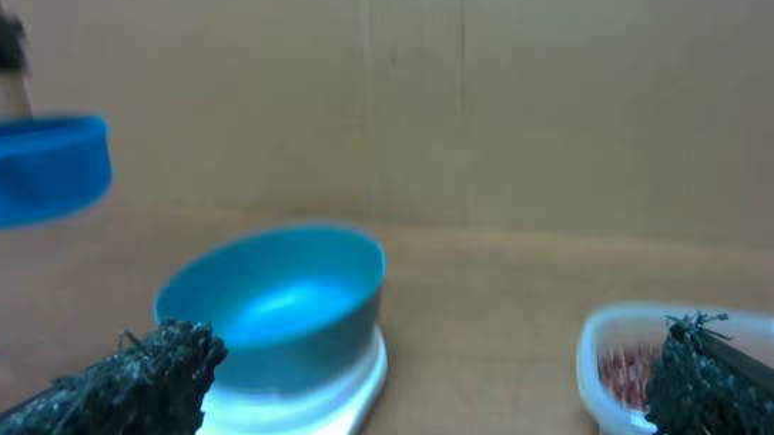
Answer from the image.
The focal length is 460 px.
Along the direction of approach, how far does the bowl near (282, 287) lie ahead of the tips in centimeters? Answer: 27.1 cm
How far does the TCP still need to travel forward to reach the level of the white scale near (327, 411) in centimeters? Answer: 15.2 cm
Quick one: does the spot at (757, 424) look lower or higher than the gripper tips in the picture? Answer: lower
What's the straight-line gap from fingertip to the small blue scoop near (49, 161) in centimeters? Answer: 27.1 cm
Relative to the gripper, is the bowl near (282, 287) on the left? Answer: yes
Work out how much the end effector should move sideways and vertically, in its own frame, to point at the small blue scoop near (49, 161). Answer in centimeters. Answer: 21.7 cm to the left; 2.7 cm down
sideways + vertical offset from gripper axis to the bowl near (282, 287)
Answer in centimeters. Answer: 14.6 cm to the left; 19.8 cm down
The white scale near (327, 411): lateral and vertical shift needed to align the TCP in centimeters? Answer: 7.9 cm to the left; 21.2 cm down
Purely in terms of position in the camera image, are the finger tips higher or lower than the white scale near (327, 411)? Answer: higher
